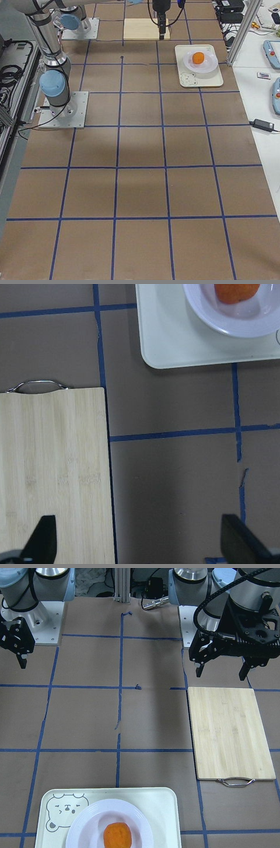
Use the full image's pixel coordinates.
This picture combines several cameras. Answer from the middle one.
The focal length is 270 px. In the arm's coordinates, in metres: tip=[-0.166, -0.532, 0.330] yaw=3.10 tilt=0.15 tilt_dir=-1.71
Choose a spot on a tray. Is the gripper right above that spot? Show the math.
Tray: pixel (177, 342)
Spot straight below the gripper: (121, 461)
Gap right in the picture ≈ 0.107 m
Gap up in the picture ≈ 0.216 m
Picture right, in the arm's axes = (cos(yaw), sin(yaw)) = (cos(3.10), sin(3.10)) = (-0.999, 0.042)
Picture up, in the arm's axes = (-sin(yaw), cos(yaw)) = (-0.042, -0.999)
Move = gap right * picture right + gap up * picture up = 0.107 * (-0.999, 0.042) + 0.216 * (-0.042, -0.999) = (-0.116, -0.211) m
Goal = tip + move = (-0.166, -0.532) + (-0.116, -0.211) = (-0.282, -0.743) m
Distance to move = sqrt((-0.116)^2 + (-0.211)^2) = 0.241 m
Lined up (within 0.02 m)? 0.241 >= 0.02, so no
